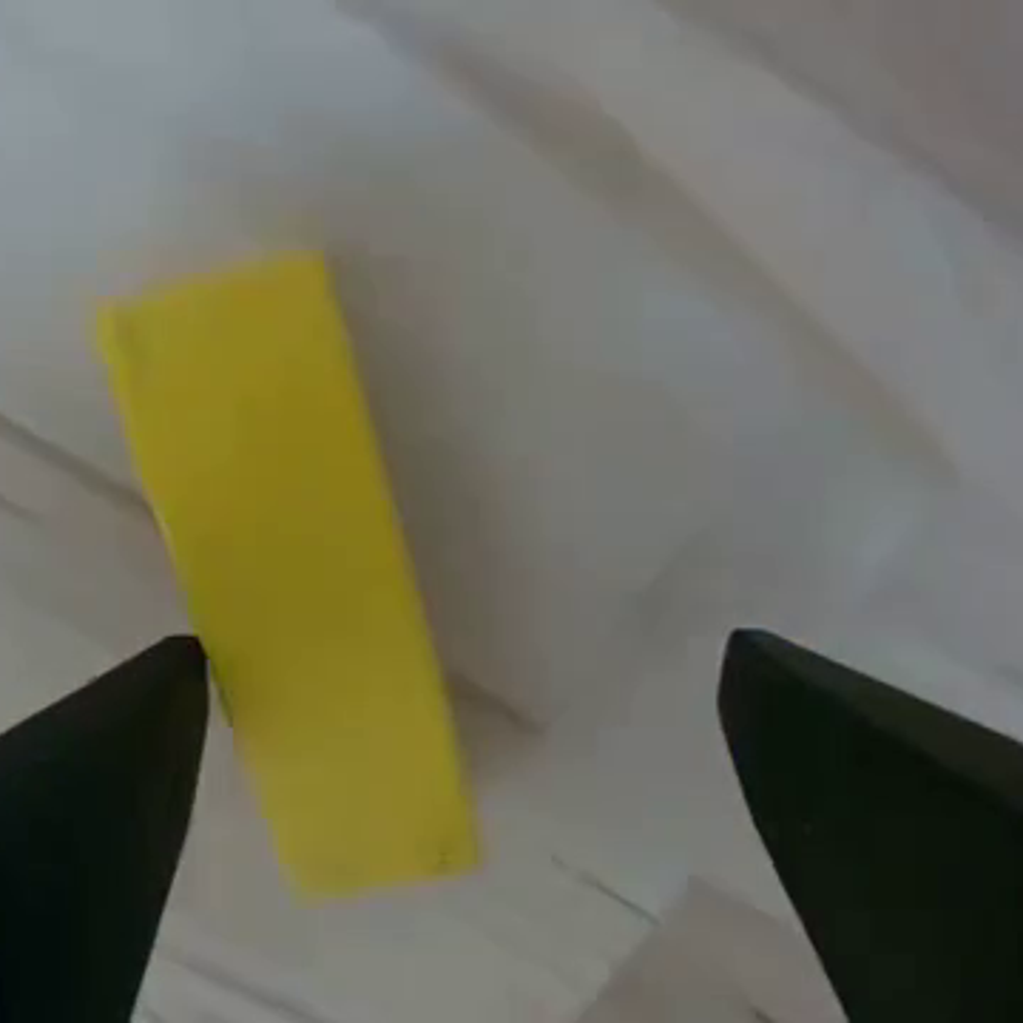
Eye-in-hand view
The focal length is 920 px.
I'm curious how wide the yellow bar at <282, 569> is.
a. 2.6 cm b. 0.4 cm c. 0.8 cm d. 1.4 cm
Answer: a
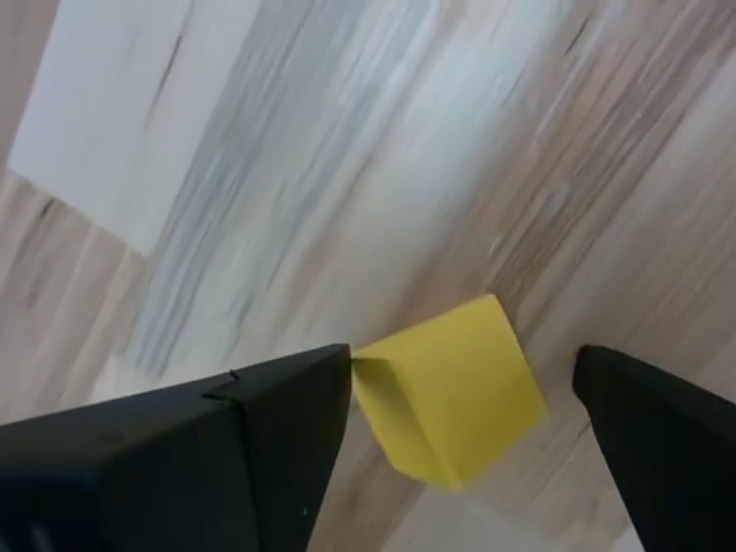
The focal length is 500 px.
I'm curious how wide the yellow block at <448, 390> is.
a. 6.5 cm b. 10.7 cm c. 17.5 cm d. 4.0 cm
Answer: d
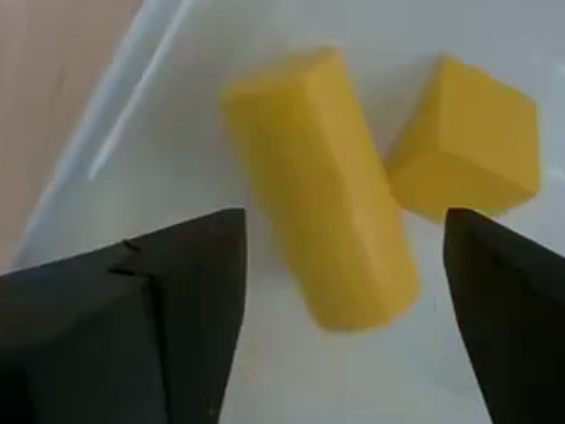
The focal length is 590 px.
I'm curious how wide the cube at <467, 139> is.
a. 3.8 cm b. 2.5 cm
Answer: a
